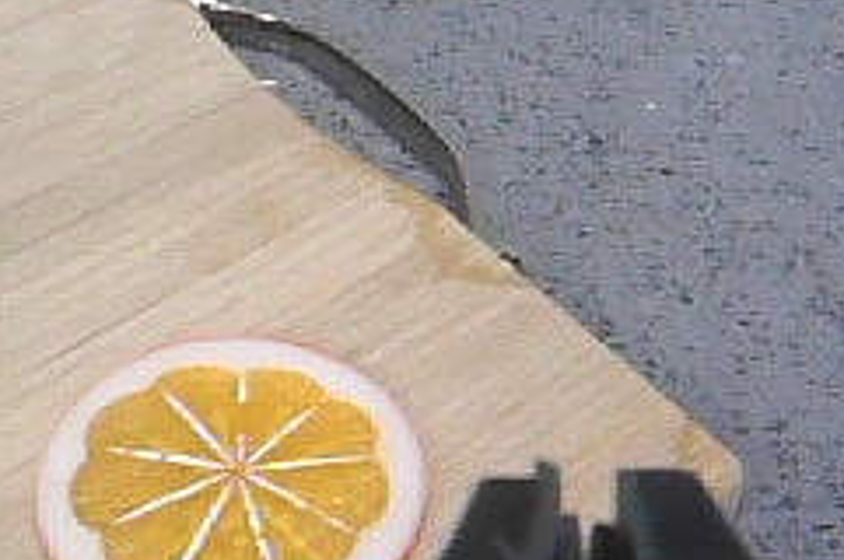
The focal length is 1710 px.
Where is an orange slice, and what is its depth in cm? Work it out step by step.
Location: (236, 484)
Edge pixels: (40, 493), (425, 493)
Span in pixels = 425 − 40 = 385 px
Real span ≈ 5.8 cm
Depth = focal length × real span ÷ span in pixels = 1710 × 5.8 ÷ 385 = 25.8 cm
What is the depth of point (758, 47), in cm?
39.3
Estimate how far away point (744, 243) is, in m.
0.347
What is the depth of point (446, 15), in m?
0.389
